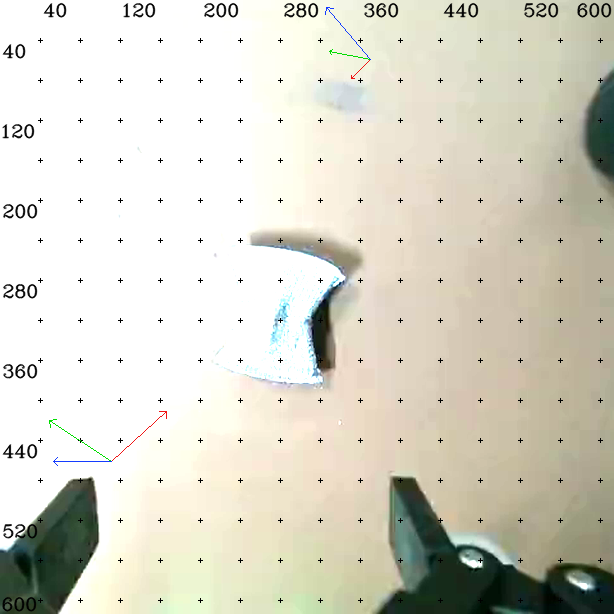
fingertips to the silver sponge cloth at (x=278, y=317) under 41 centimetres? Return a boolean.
true
